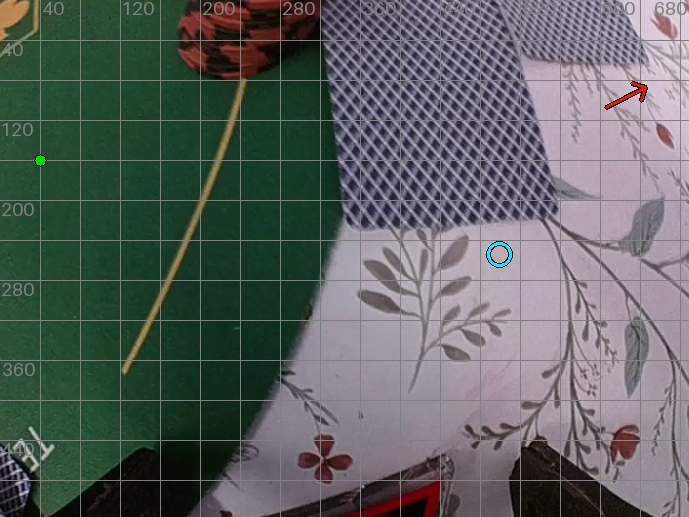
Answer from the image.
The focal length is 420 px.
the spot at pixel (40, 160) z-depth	4 inches
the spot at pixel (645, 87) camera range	5 inches
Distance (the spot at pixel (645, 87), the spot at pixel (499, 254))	4 inches
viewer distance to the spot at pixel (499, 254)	4 inches
